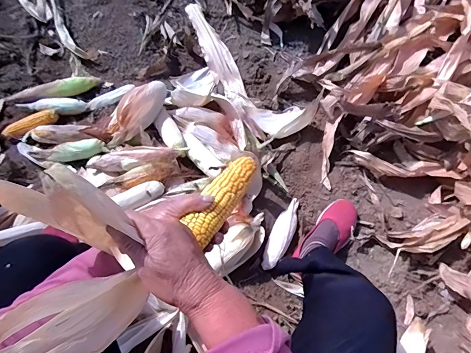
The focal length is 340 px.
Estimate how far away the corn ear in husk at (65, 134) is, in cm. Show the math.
Edges: (29, 134), (109, 134)
Real size ≈ 23.4 cm
Apparent size = 109 - 29 = 80 px
Distance = focal length * real size / apparent size = 340 * 23.4 / 80 = 99.4 cm
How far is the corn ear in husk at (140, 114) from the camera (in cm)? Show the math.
Edges: (155, 80), (114, 147)
Real size ≈ 22.5 cm
Apparent size = sqrt((155 - 114)^2 + (147 - 80)^2) = 79 px
Distance = focal length * real size / apparent size = 340 * 22.5 / 79 = 96.8 cm
